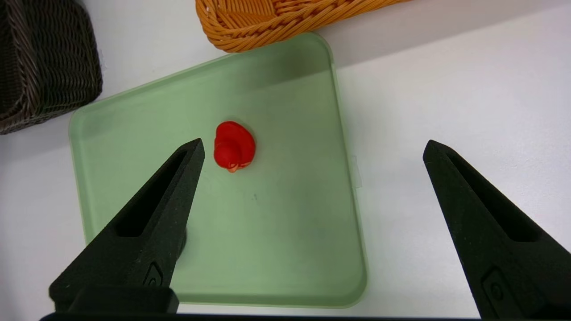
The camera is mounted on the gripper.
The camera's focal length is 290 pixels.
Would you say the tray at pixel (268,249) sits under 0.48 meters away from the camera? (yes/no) Yes.
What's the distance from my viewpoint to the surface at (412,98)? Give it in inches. 10.2 inches.
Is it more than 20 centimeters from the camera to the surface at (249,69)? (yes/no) Yes.
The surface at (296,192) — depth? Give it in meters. 0.301 meters.
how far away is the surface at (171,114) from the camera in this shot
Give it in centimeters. 35.8 centimeters.
